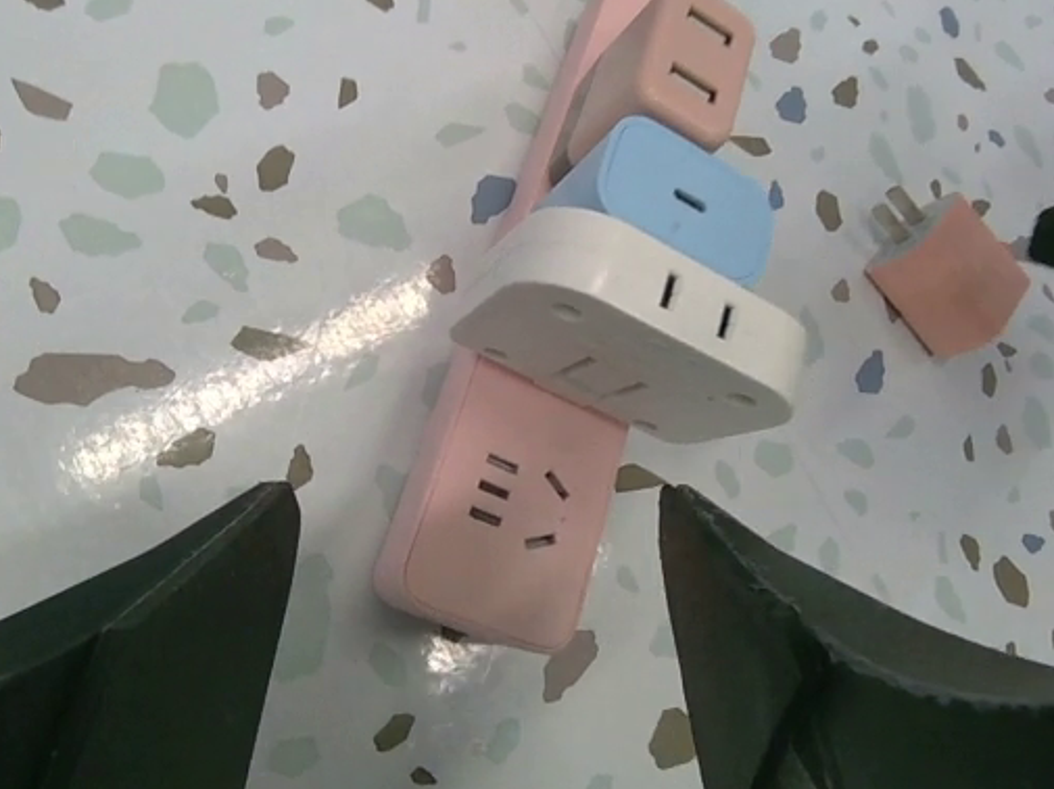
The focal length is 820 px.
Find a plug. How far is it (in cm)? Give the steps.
Location: (950, 276)
Endpoints: (893, 304), (987, 228)
Span in pixels = sqrt((987 - 893)^2 + (304 - 228)^2) = 121 px
Real span ≈ 4.1 cm
Distance = focal length * real span / span in pixels = 820 * 4.1 / 121 = 27.8 cm
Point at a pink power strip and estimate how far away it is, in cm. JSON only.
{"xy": [491, 547], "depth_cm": 17.9}
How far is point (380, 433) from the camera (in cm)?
20.3
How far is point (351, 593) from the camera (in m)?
0.19
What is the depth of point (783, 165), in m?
0.29
